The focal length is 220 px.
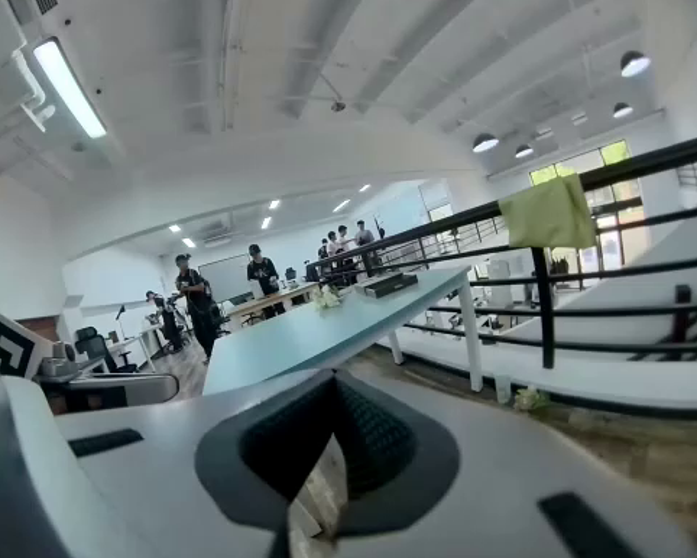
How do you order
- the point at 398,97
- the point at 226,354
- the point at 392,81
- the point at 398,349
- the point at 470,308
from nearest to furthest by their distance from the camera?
the point at 226,354
the point at 470,308
the point at 398,349
the point at 392,81
the point at 398,97

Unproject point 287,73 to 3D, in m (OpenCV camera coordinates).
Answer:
(-0.794, -2.799, 2.204)

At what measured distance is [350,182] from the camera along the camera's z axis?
364.4cm

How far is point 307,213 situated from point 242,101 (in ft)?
11.805

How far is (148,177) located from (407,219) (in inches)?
224.93

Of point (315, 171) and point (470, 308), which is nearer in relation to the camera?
point (470, 308)

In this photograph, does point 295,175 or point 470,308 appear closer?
point 470,308

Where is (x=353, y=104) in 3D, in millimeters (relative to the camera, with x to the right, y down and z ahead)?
(143, -3316, 3491)

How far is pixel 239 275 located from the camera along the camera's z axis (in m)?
4.657

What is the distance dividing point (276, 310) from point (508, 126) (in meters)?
7.135

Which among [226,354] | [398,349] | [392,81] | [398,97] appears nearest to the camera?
[226,354]

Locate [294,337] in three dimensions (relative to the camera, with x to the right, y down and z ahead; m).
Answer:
(-0.202, 0.222, 0.796)

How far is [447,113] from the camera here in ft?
13.358

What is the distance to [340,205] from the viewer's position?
5.835 meters

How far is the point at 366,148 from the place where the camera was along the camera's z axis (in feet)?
12.447

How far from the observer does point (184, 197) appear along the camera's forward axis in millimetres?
2436

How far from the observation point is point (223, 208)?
2712 millimetres

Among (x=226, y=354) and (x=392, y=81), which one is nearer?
(x=226, y=354)

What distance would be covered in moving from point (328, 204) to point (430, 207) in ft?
8.955

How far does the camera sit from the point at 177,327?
4.462 m

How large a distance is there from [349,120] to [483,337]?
430.7cm

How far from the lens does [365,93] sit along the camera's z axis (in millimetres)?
3260

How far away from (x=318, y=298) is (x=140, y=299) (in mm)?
5927
